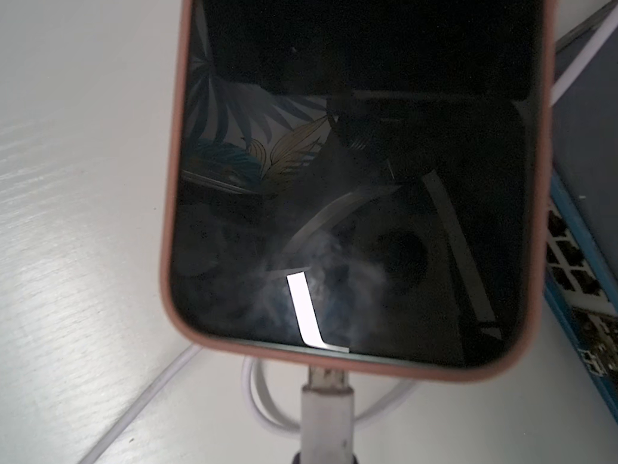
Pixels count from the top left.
1. Depth reading at point 151,442?
6.5 inches
2. How far back from the lens is point 574,399?
7.7 inches
3. Hey, which is nearer the camera, the phone at 353,138 or point 70,96? Don't guess: give "absent" if it isn't shown.
the phone at 353,138
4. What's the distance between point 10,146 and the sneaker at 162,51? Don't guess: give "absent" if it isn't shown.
absent
